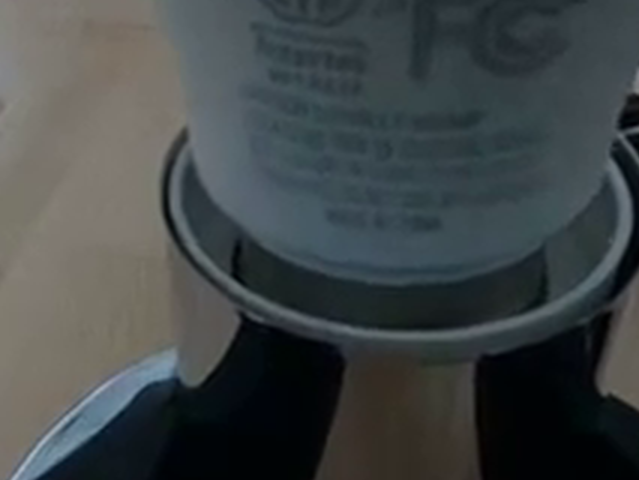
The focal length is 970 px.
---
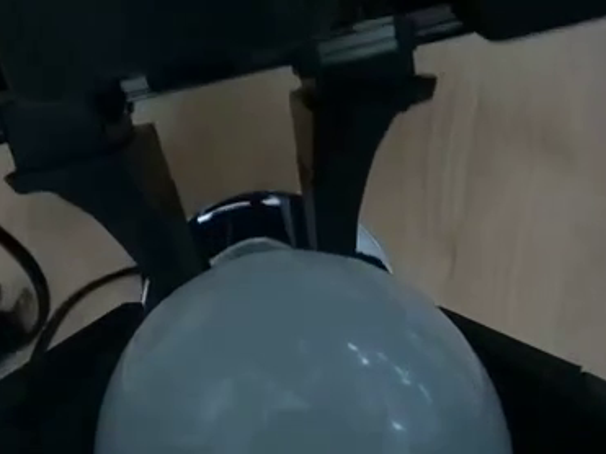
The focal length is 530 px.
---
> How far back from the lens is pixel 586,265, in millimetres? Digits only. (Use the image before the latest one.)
79
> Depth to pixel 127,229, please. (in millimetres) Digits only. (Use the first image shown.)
198
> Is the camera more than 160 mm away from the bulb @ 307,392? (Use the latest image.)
No
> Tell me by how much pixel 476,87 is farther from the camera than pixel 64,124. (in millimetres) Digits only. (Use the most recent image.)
116
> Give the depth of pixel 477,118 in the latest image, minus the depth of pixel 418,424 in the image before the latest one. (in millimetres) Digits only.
145
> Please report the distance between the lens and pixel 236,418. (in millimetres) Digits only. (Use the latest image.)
65
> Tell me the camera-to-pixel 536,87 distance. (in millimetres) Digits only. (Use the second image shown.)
227
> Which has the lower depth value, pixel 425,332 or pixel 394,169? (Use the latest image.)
pixel 425,332
